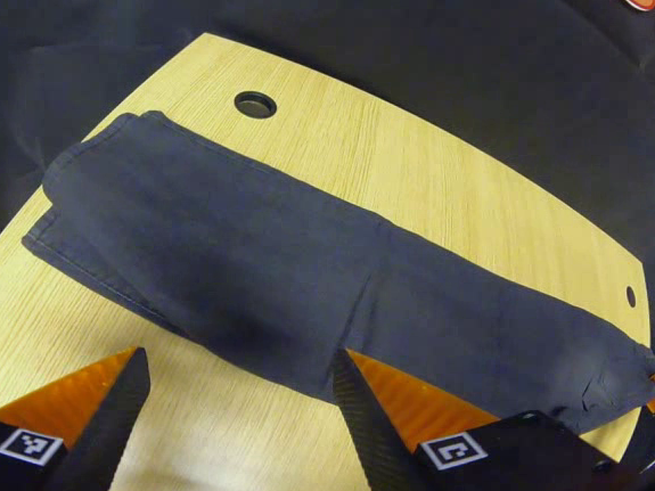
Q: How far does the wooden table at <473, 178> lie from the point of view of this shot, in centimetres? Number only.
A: 41.8
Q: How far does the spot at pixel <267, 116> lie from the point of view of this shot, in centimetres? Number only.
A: 32.5
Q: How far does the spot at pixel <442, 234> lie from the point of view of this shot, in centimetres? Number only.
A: 34.9
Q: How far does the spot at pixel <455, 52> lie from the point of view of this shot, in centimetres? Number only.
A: 34.1
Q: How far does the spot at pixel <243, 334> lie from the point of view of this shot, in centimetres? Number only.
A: 22.3
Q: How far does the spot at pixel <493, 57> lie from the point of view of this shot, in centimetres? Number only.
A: 33.1
